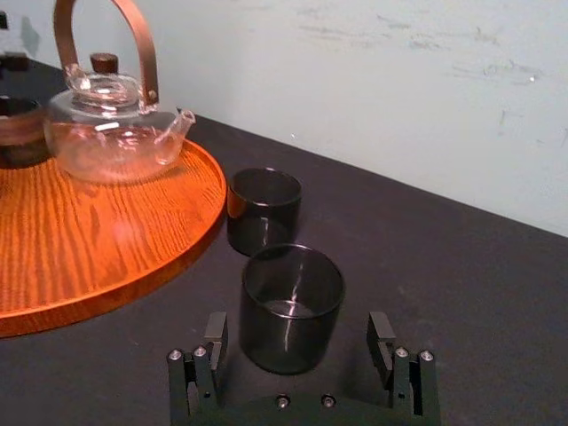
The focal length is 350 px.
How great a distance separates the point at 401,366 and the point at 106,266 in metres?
0.24

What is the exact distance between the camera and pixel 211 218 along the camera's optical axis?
0.35m

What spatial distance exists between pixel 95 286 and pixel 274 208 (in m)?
0.15

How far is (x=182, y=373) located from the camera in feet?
0.48

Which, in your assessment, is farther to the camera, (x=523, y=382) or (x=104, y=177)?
(x=104, y=177)

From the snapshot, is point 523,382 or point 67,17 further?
point 67,17

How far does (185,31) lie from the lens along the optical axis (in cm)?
54.7

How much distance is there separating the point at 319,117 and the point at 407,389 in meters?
0.42

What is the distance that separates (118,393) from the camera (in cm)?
20.7

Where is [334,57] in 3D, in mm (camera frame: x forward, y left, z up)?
(455, -63, 211)

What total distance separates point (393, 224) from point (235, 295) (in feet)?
0.66

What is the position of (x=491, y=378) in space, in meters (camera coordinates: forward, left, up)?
(0.242, -0.144, -0.112)

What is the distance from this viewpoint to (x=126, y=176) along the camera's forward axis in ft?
1.22

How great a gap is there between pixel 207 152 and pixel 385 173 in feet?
0.83

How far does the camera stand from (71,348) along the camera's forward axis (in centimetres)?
22.8

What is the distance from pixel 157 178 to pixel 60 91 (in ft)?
1.23

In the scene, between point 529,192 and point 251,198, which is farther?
point 529,192

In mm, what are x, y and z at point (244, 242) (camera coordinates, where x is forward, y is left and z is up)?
(314, 37, -22)

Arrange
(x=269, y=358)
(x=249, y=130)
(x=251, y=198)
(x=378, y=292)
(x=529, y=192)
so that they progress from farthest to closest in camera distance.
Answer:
(x=249, y=130) > (x=529, y=192) > (x=251, y=198) > (x=378, y=292) > (x=269, y=358)

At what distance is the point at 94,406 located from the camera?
20.0 cm

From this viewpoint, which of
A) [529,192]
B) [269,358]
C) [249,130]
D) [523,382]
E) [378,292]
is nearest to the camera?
[269,358]

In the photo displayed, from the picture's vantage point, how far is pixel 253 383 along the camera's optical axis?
22.3 cm

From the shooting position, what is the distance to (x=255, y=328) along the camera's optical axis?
214mm
